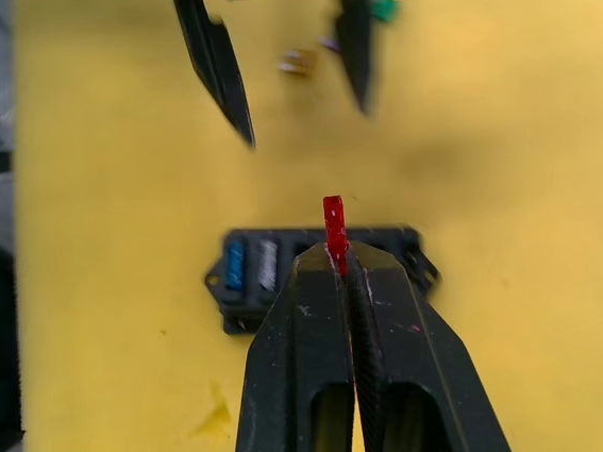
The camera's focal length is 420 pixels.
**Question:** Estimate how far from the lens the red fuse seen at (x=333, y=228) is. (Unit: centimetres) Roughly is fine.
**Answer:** 10

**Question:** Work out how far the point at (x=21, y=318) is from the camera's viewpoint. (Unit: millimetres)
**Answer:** 200

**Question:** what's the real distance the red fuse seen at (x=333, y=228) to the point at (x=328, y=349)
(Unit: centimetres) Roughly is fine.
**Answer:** 4

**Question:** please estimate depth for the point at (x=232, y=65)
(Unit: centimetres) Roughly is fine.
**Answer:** 16

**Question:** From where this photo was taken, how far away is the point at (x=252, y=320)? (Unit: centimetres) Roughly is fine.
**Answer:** 19

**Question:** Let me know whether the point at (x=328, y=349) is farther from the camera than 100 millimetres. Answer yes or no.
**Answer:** No.

